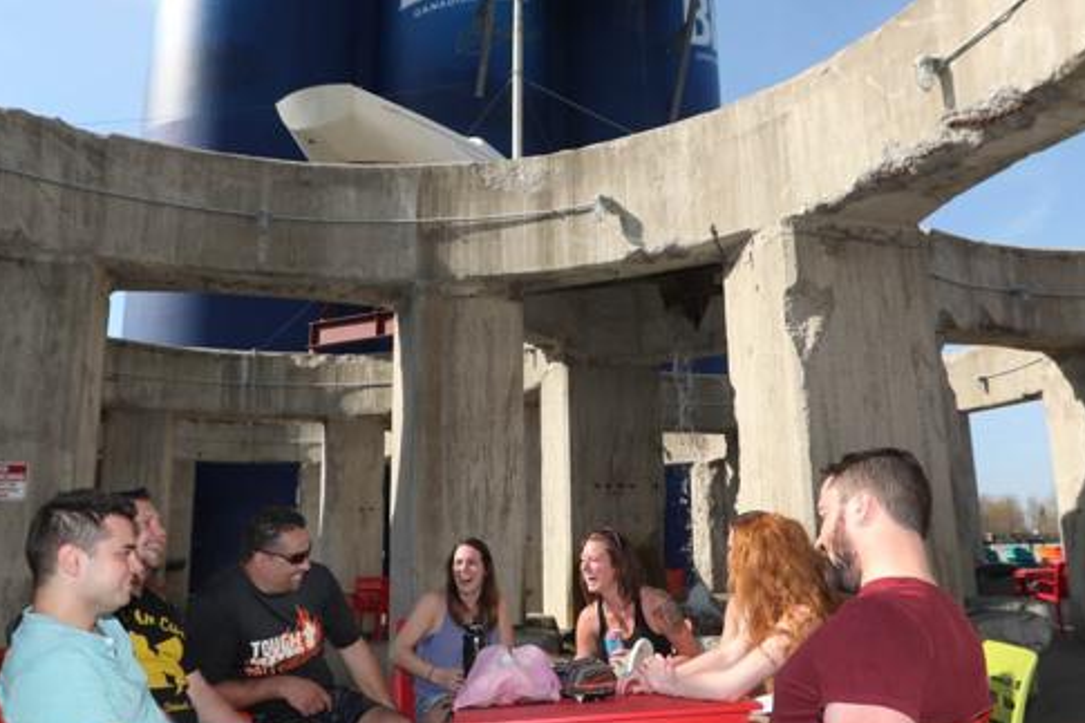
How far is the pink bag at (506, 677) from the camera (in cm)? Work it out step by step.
Opposite edges: (453, 700), (561, 690)
Actual span ≈ 37.9 cm
Span in the image = √((561 − 453)² + (700 − 690)²) = 108 px
Focal length ≈ 940 px
Distance = focal length × actual span / span in the image = 940 × 37.9 / 108 = 329.9 cm
